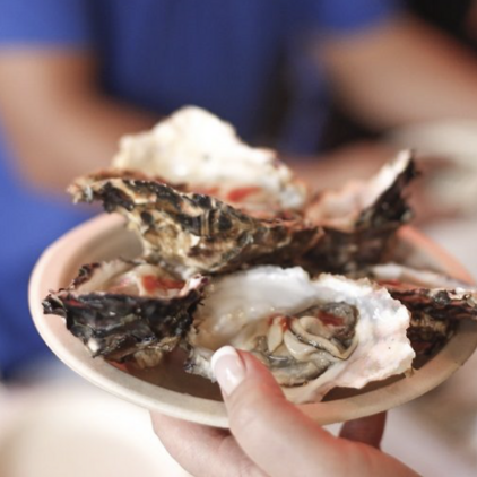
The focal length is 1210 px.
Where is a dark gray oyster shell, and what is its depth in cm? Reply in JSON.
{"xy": [197, 225], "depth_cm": 45.8}
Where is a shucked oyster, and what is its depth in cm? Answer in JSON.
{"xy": [202, 196], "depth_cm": 45.6}
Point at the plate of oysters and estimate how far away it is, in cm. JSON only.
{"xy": [253, 279], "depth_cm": 47.6}
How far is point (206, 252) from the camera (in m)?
0.464
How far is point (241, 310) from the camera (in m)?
0.467
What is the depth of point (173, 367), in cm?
45.9
